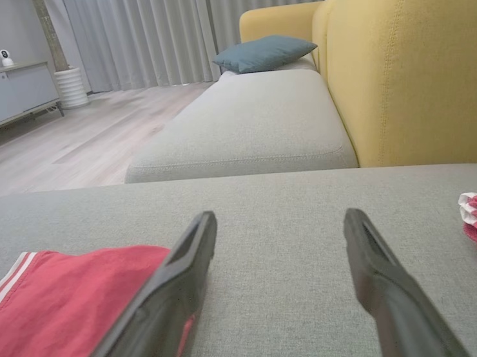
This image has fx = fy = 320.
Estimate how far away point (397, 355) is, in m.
0.07
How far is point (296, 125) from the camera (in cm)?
80.3
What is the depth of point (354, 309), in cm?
27.3
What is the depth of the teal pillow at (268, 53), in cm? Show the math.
Physical size ≈ 51.2 cm
Edges: (221, 66), (309, 42)
Apparent size = sqrt((309 - 221)^2 + (66 - 42)^2) = 91 px
Distance = focal length * physical size / apparent size = 320 * 51.2 / 91 = 180.0 cm
